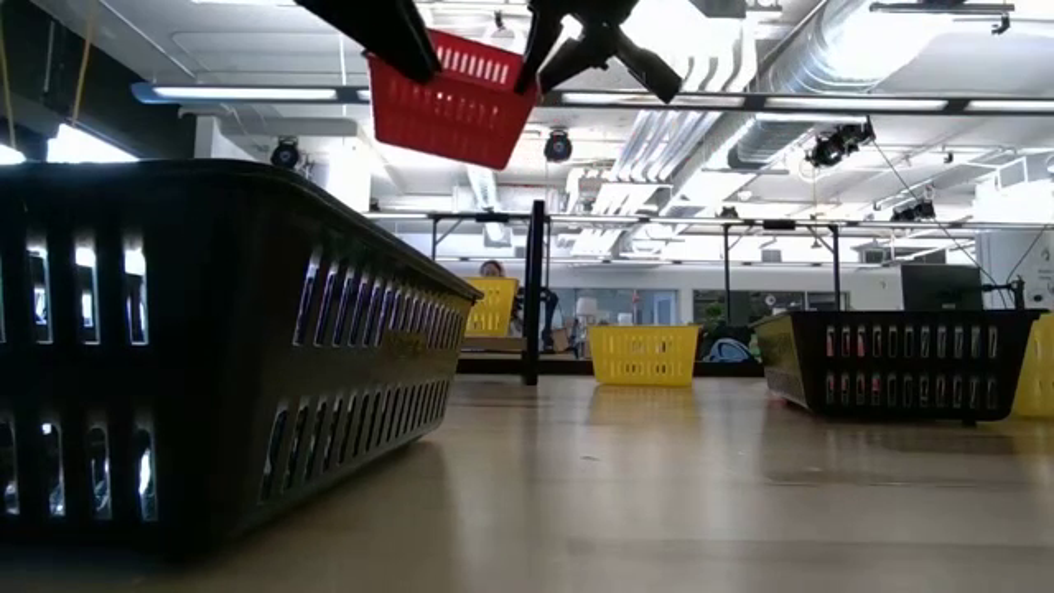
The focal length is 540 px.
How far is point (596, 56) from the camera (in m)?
0.39
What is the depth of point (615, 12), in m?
0.37
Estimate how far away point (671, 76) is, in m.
0.40
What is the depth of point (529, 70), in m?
0.40
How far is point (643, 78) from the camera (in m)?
0.40
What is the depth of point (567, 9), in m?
0.38
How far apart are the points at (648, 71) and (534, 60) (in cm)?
8.4
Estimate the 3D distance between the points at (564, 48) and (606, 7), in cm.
4.9
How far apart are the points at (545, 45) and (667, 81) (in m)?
0.10
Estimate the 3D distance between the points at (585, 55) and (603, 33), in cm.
3.2
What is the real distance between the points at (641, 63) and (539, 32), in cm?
8.8
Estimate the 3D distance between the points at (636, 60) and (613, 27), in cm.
2.9
